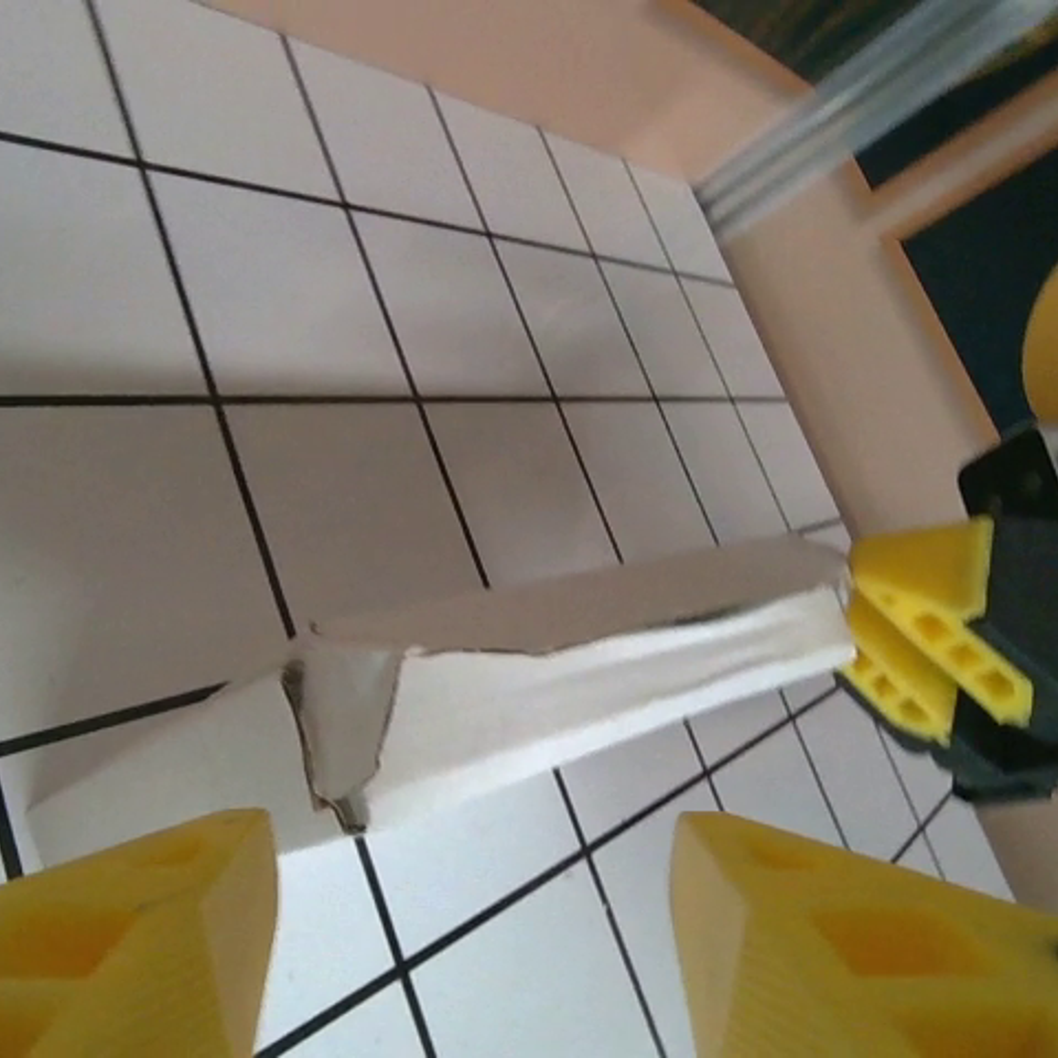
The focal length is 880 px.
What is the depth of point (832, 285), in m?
0.678
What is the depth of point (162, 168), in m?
0.334
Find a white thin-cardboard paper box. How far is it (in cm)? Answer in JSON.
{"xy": [402, 715], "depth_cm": 14.2}
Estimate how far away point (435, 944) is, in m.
0.284
